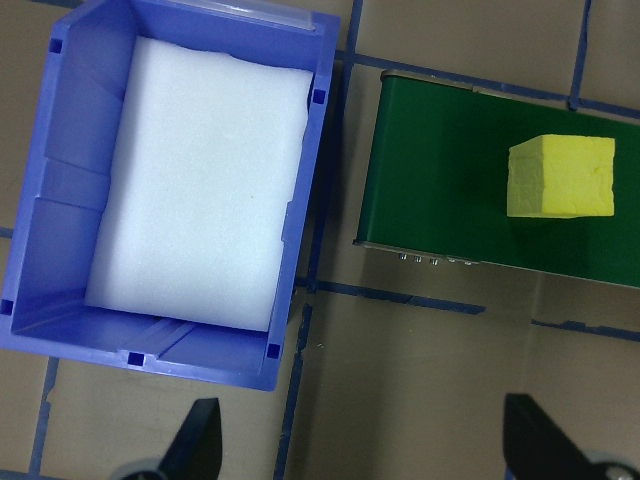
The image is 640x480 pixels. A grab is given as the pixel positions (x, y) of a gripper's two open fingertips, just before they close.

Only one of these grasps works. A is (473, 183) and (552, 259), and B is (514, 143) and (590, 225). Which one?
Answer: B

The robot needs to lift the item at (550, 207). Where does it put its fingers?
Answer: [[527, 132], [590, 225]]

